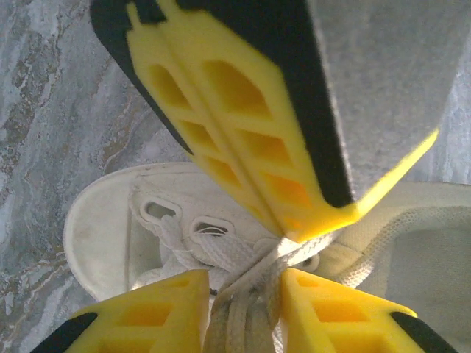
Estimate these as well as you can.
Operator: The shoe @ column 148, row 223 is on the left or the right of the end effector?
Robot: left
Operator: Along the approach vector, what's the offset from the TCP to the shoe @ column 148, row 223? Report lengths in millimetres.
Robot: 45
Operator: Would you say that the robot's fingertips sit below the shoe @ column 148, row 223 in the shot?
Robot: yes
